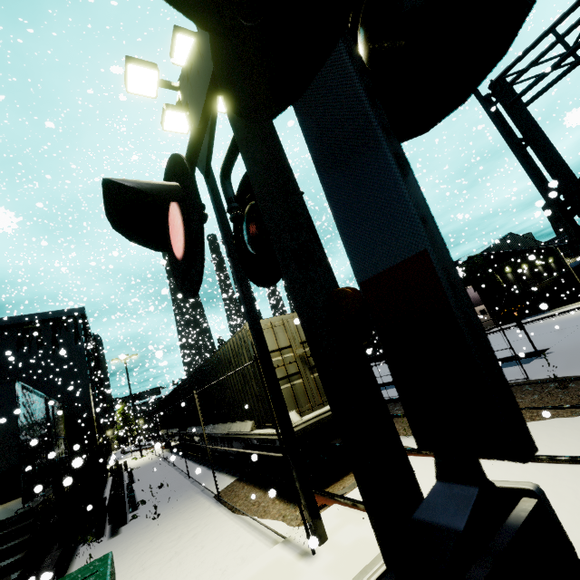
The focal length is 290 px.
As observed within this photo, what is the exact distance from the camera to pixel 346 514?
504 cm

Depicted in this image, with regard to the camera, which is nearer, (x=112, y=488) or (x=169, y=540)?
(x=169, y=540)

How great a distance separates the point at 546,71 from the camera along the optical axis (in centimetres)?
474

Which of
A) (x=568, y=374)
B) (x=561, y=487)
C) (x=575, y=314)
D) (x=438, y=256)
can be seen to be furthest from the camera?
(x=575, y=314)

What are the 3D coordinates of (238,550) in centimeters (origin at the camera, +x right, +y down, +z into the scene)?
(-95, 486, 541)

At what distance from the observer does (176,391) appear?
1814cm

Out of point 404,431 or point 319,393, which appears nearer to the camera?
point 319,393

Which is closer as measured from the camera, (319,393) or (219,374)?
(319,393)

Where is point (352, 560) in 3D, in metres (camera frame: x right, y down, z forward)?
(0.82, 3.59, 3.85)

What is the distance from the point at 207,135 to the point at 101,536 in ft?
36.9

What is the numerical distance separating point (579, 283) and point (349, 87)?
35393mm

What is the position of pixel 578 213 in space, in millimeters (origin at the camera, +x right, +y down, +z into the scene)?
(7955, -2110, 7992)

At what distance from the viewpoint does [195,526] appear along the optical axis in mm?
7238

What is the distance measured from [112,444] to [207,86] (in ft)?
254

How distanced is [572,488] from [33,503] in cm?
1350

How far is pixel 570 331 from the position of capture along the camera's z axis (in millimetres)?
14531

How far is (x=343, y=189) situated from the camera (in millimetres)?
846

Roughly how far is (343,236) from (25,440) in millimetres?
21559

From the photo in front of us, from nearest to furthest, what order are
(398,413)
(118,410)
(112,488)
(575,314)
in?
(398,413) → (112,488) → (575,314) → (118,410)

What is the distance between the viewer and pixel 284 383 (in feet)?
24.2

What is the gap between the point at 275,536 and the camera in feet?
17.8

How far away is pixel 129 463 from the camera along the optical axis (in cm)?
2681

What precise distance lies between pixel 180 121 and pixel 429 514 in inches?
368
